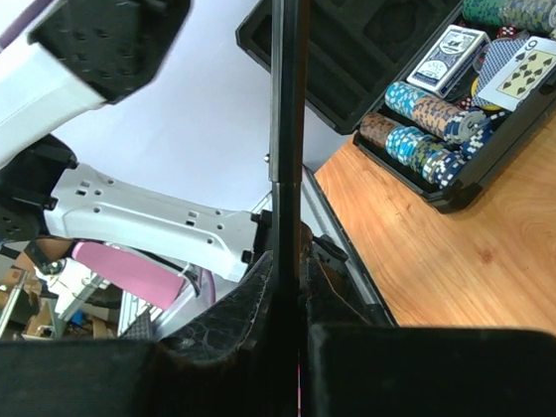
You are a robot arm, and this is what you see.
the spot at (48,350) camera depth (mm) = 35
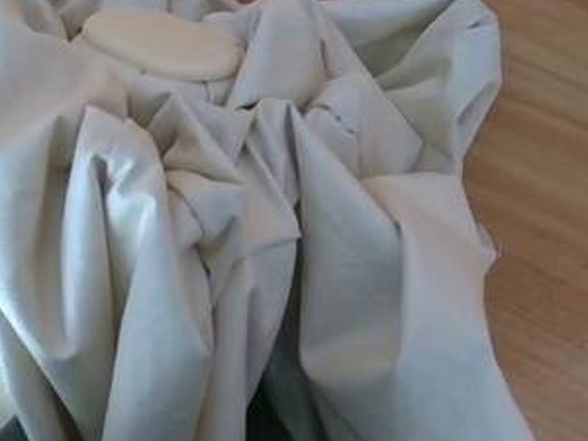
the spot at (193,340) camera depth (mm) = 89
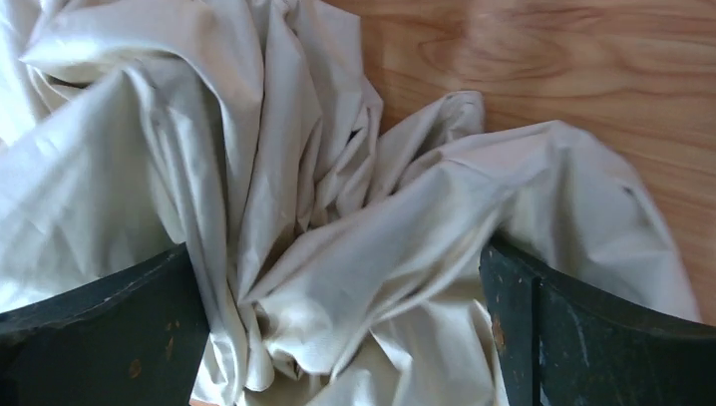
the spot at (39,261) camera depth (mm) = 107
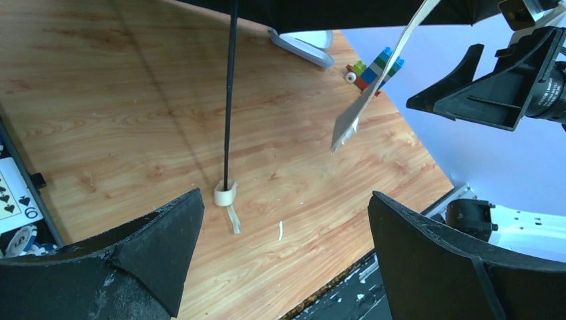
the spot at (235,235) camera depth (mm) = 444
